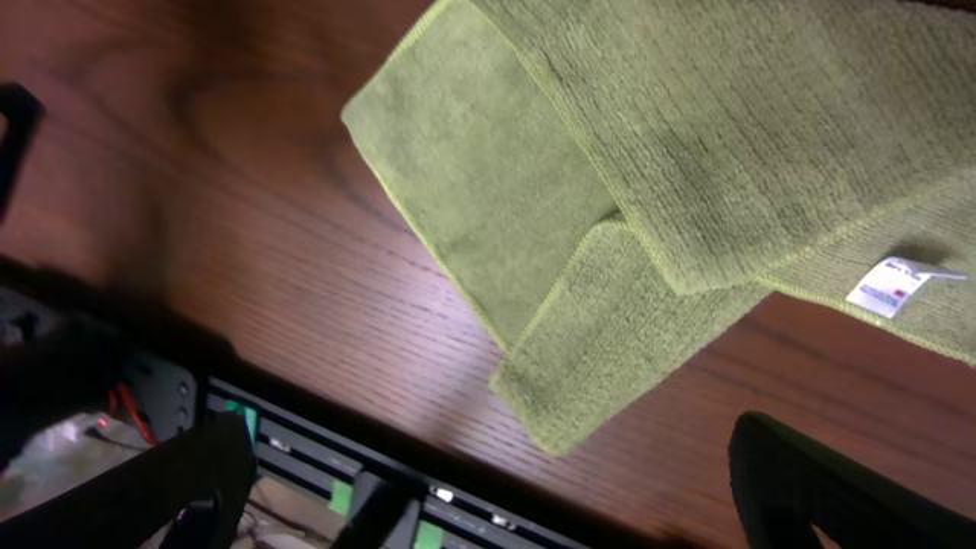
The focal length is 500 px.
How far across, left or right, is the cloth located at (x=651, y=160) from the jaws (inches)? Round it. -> 3 in to the right
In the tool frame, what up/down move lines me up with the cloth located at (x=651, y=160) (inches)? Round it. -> 1 in up
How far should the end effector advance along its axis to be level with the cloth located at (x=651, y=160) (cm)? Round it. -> about 16 cm
